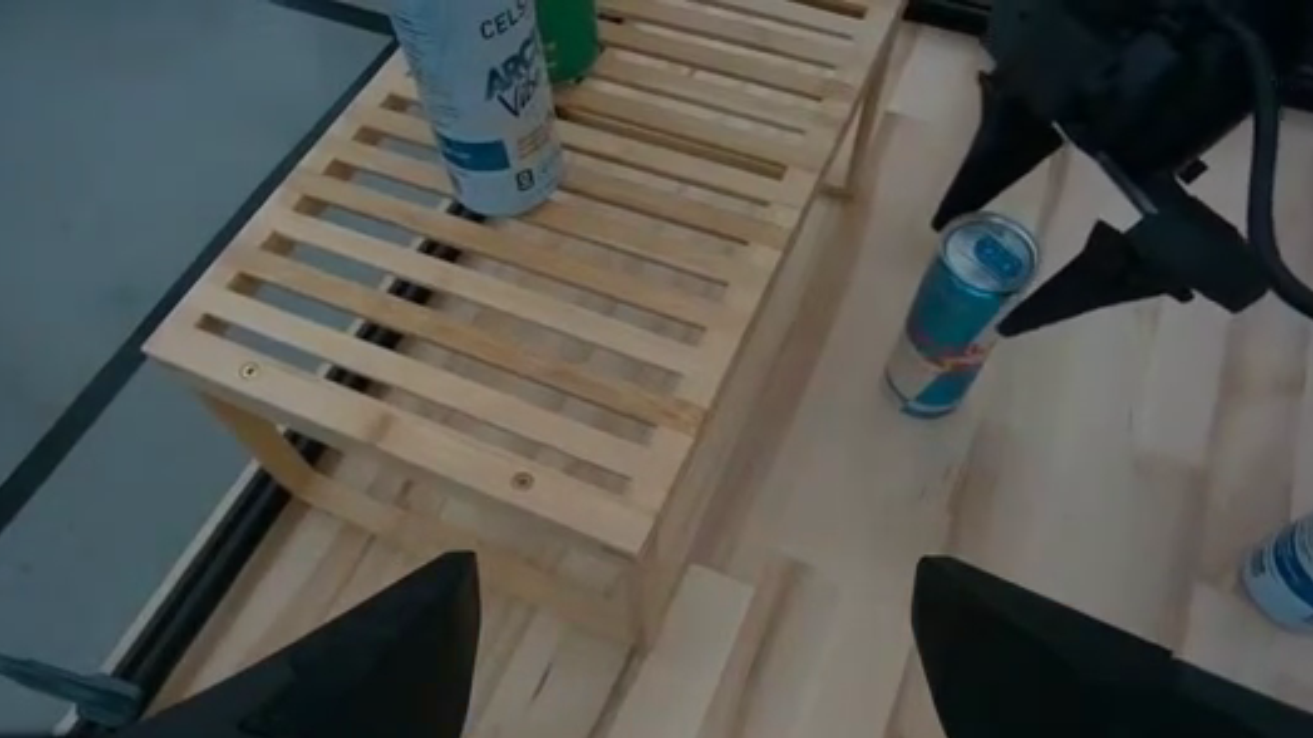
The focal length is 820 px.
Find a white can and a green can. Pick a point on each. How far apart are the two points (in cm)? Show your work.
White can: pixel (473, 48), depth ≈ 31.5 cm
Green can: pixel (573, 46), depth ≈ 41.8 cm
Difference across the image ≈ 6.1 cm
Depth difference = 41.8 - 31.5 = 10.3 cm
Distance = √(difference across the image² + depth difference²) = √(6.1² + 10.3²) = 12.0 cm
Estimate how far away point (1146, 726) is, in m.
0.067
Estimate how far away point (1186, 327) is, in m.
0.555
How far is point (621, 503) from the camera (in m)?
0.326
